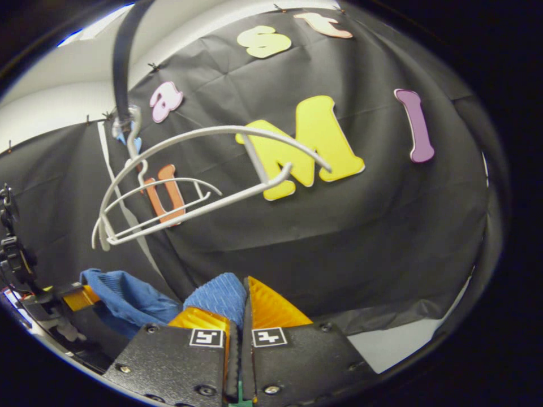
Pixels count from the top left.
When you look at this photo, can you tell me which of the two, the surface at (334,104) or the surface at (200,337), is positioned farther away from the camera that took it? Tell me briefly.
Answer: Looks like the surface at (334,104).
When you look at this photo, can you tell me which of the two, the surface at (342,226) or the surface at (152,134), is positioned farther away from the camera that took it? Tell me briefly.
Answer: Looks like the surface at (152,134).
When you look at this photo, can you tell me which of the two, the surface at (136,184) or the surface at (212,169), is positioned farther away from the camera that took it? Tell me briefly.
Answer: Looks like the surface at (136,184).
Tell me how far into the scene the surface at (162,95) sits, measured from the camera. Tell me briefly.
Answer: Roughly 592 millimeters.
